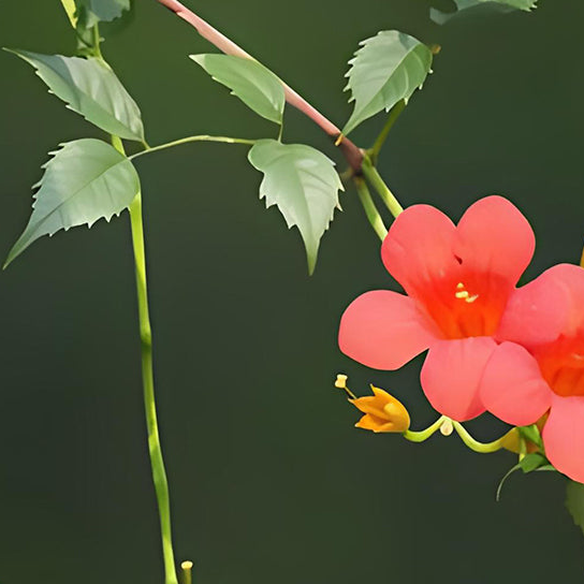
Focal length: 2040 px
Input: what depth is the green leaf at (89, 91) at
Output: 0.604 metres
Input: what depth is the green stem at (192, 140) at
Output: 0.625 metres
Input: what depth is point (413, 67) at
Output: 0.607 metres
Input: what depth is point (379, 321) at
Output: 0.571 metres
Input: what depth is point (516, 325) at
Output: 0.570 metres
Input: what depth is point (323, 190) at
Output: 0.579 metres
